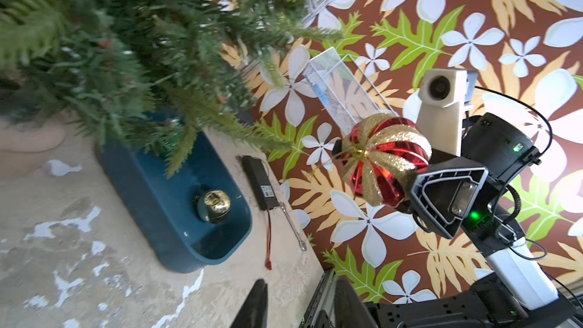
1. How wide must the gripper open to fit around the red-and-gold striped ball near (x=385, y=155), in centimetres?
6.4 cm
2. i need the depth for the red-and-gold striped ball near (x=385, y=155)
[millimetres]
174 mm
